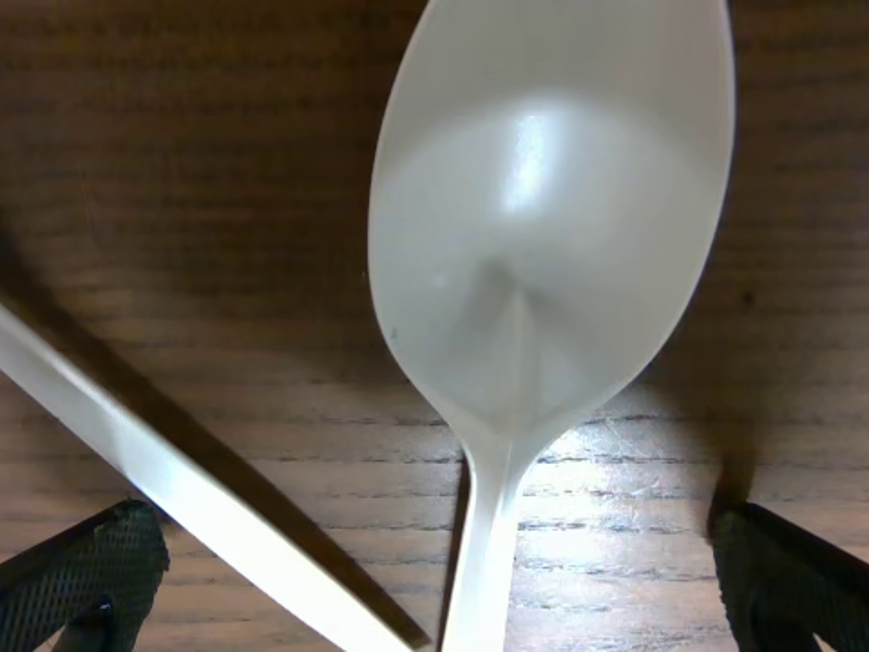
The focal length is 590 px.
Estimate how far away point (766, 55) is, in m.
0.065
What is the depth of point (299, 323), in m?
0.082
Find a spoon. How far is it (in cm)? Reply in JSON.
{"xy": [549, 178], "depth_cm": 6.8}
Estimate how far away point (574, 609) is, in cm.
10.6
